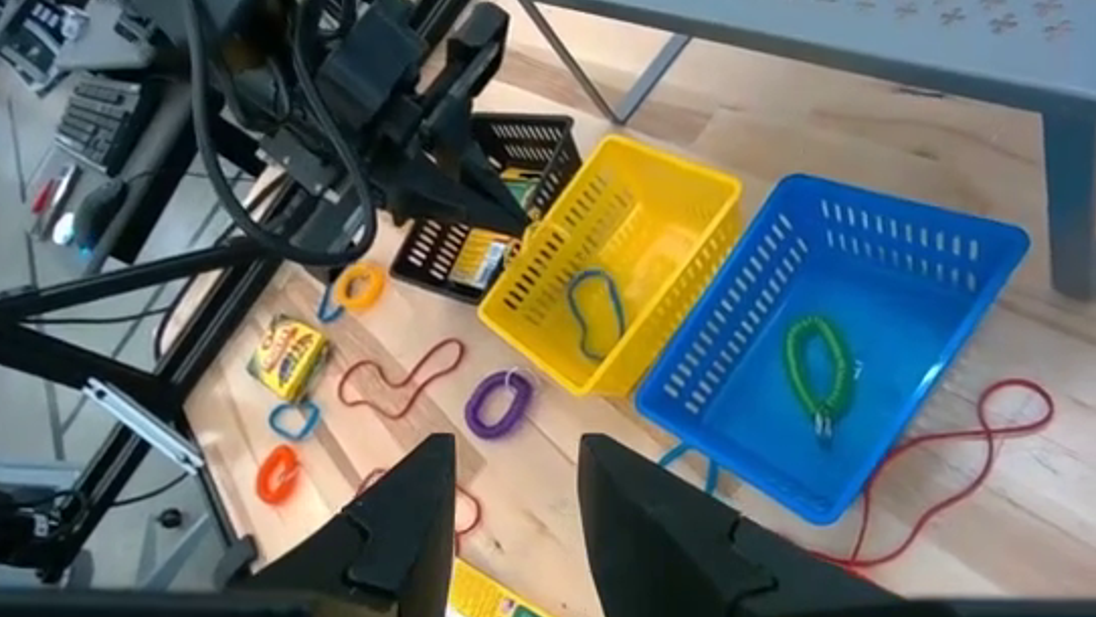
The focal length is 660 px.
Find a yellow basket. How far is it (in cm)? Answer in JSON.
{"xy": [642, 223], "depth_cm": 46.4}
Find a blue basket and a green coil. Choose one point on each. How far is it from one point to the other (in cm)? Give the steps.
Blue basket: pixel (888, 263), depth ≈ 34.7 cm
Green coil: pixel (826, 407), depth ≈ 34.0 cm
Gap in the image plane ≈ 8.5 cm
Depth gap = 34.7 − 34.0 = 0.7 cm
Total distance = √(gap in the image plane² + depth gap²) = √(8.5² + 0.7²) = 8.5 cm
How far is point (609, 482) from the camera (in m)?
0.088
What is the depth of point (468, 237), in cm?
56.1
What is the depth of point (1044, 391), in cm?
29.5
